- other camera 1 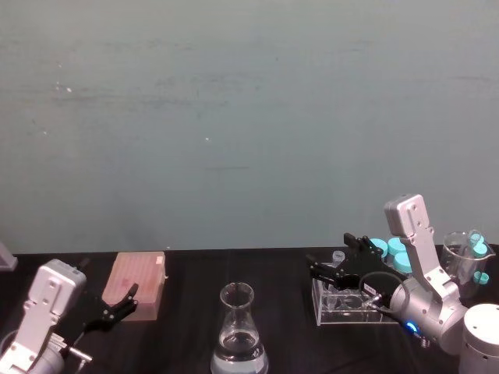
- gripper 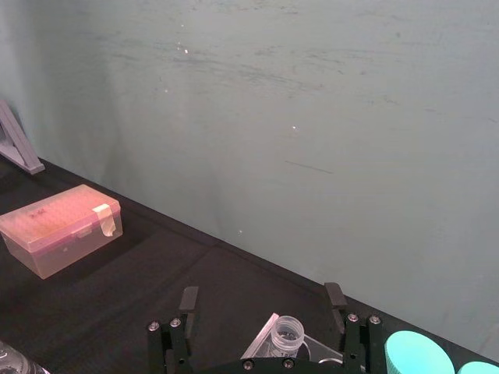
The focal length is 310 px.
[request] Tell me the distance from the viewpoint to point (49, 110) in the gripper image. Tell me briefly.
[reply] 124.1 centimeters, roughly.
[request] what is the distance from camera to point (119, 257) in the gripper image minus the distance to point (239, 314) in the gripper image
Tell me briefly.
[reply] 6.4 centimeters more distance.
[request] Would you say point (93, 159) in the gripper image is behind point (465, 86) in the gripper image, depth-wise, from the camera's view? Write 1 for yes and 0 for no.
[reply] 1
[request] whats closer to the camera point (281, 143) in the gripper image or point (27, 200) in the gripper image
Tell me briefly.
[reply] Point (27, 200) in the gripper image, I think.
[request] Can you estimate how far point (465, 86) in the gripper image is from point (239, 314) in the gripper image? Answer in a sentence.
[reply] I'd say 50.1 centimeters.
